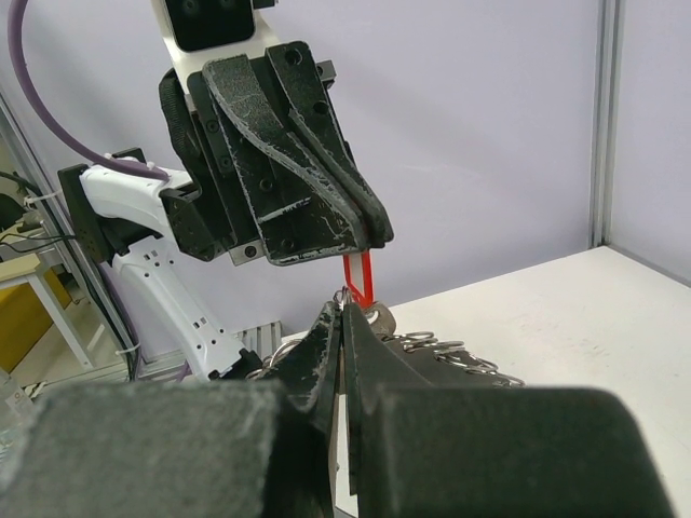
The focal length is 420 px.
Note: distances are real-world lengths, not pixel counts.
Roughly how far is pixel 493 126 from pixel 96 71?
68.0 cm

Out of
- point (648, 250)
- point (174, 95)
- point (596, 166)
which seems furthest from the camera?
point (596, 166)

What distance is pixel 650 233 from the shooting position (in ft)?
2.58

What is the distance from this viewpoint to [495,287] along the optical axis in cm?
82.3

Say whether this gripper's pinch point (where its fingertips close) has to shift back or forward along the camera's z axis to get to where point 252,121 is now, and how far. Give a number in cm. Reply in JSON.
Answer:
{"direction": "forward", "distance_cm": 3.3}

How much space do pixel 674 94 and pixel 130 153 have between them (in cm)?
81.3

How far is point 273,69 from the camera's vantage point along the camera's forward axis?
19.7cm

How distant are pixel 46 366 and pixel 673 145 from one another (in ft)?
9.15

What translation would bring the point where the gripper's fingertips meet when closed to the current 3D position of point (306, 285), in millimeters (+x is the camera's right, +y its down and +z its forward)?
(-82, 30, 704)

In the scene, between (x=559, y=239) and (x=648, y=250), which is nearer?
(x=648, y=250)

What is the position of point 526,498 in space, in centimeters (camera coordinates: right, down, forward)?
(1.2, 1.6, 2.9)

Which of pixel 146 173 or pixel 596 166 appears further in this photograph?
pixel 596 166

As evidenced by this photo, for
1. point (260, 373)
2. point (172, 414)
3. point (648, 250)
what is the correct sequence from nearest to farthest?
1. point (172, 414)
2. point (260, 373)
3. point (648, 250)

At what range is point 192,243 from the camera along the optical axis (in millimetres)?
332

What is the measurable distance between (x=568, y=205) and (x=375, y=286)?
445 millimetres

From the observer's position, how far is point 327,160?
16.5 centimetres

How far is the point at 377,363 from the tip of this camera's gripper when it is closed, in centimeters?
5.9

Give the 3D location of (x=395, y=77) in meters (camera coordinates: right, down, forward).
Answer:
(0.084, -0.319, 0.722)

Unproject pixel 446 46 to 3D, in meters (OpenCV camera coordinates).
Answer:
(0.170, -0.369, 0.716)

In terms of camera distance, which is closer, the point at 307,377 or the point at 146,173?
the point at 307,377

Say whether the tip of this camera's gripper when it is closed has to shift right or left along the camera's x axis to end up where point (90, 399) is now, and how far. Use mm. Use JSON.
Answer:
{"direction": "left", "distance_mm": 19}

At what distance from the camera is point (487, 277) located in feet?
3.02

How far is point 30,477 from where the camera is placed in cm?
3.0

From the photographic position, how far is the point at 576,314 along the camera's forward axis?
2.298 ft

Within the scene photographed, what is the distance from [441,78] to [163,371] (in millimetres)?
748

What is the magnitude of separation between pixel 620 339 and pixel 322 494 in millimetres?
707

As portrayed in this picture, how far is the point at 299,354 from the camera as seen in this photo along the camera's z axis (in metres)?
0.10
